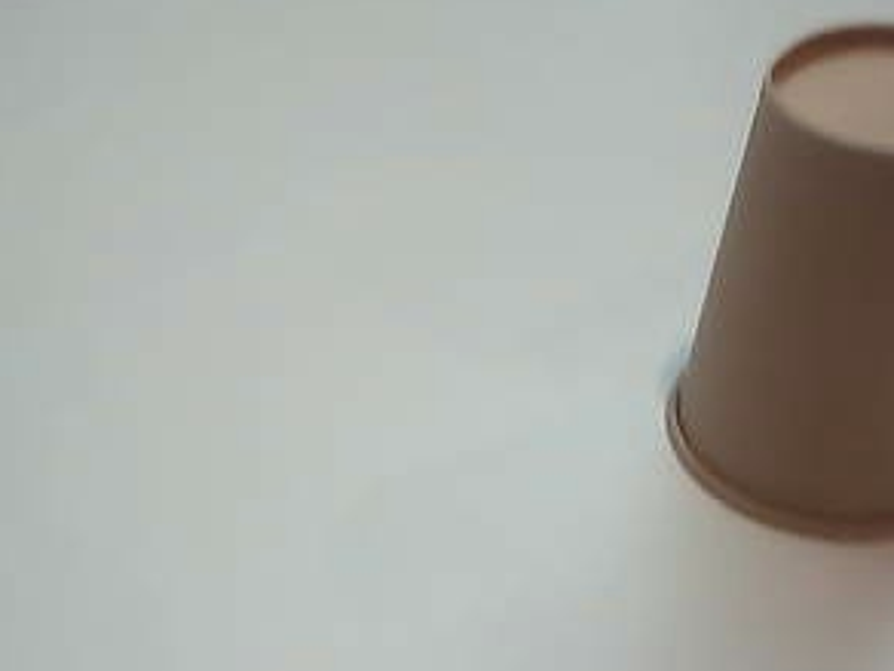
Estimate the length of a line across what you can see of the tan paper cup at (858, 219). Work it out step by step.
True size ≈ 11.1 cm
Edges: (808, 531), (890, 26)
Size in the image = √((890 - 808)² + (531 - 26)²) = 512 px
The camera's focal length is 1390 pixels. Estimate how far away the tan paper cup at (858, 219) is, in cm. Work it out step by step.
Depth = focal length × true size / size in the image = 1390 × 11.1 / 512 = 30.1 cm
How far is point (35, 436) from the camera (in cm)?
35.0
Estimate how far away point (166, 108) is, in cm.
47.1
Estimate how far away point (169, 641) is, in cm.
29.8
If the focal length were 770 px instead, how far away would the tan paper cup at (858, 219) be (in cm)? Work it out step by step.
Depth = focal length × true size / size in the image = 770 × 11.1 / 512 = 16.7 cm
